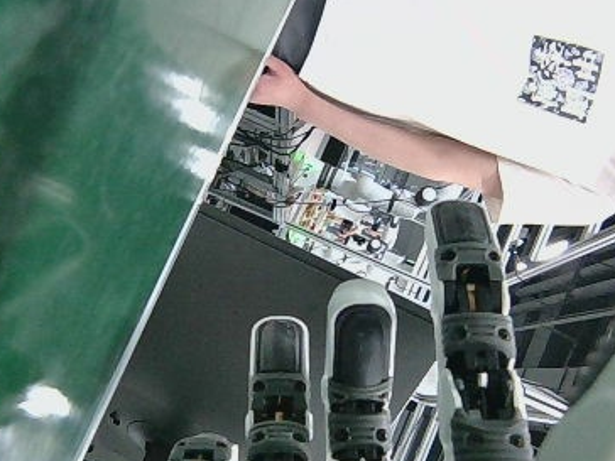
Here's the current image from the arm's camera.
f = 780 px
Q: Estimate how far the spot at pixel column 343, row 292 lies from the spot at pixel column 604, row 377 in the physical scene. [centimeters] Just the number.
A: 14.4
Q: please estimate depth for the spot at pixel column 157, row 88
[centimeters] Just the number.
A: 15.0
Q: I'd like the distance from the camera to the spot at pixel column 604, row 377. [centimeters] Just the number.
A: 7.7
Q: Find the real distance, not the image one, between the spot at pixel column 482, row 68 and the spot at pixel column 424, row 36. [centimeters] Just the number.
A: 11.0
